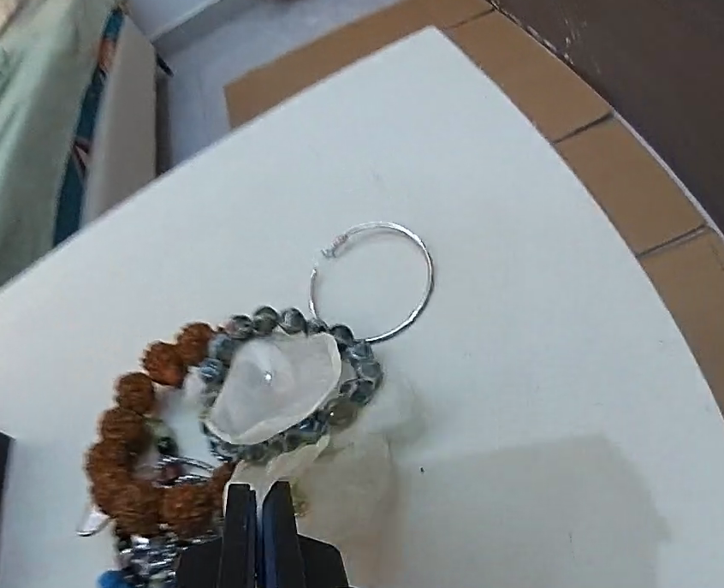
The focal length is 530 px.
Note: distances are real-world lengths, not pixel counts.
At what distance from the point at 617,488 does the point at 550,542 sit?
24mm

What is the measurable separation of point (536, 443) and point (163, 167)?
1148mm

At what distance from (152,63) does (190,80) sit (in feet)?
0.406

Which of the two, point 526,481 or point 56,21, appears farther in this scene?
point 56,21

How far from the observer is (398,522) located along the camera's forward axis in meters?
0.150

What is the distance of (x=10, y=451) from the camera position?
234mm

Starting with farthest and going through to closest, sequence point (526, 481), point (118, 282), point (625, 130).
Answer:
1. point (625, 130)
2. point (118, 282)
3. point (526, 481)

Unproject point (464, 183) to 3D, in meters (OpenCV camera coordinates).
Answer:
(0.042, -0.045, 0.209)

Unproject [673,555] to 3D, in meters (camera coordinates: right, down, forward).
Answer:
(0.089, 0.064, 0.112)

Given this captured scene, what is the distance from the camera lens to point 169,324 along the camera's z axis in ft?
0.770

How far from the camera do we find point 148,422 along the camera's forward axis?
0.199 metres

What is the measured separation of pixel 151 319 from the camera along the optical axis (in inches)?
9.51

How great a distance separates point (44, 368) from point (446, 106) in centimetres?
25.6

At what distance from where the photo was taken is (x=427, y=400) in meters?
0.168

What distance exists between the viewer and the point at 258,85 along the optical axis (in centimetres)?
122.1

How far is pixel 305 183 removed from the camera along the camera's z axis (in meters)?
0.247

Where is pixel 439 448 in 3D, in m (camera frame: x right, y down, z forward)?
(0.025, 0.047, 0.158)

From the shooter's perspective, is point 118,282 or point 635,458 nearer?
point 635,458

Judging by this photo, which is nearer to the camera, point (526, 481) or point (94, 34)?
point (526, 481)

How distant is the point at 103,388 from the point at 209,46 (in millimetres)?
1553

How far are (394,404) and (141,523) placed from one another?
0.311 ft

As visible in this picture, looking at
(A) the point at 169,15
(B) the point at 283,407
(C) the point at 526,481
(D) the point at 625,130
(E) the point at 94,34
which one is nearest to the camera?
(C) the point at 526,481

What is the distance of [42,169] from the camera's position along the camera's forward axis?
614 millimetres
